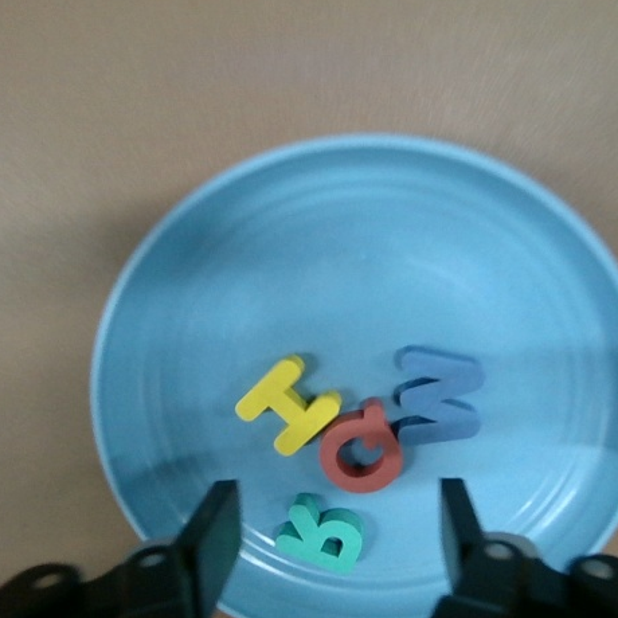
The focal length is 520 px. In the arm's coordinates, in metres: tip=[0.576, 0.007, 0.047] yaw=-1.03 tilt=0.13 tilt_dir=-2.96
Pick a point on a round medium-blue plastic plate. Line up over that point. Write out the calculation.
Round medium-blue plastic plate: at (339, 253)
Going straight down, the gripper lands at: (348, 444)
Gap right in the image: about -0.002 m
Gap up in the image: about 0.072 m
Image right, in the arm's axes = (cos(yaw), sin(yaw)) = (cos(-1.03), sin(-1.03)) = (0.515, -0.857)
Image up, in the arm's axes = (-sin(yaw), cos(yaw)) = (0.857, 0.515)
Move = gap right * image right + gap up * image up = -0.002 * (0.515, -0.857) + 0.072 * (0.857, 0.515) = (0.061, 0.039) m
Goal = tip + move = (0.576, 0.007) + (0.061, 0.039) = (0.637, 0.046) m
Distance to move = sqrt(0.061^2 + 0.039^2) = 0.072 m
Lined up before the move (within 0.02 m)? 0.072 >= 0.02, so no
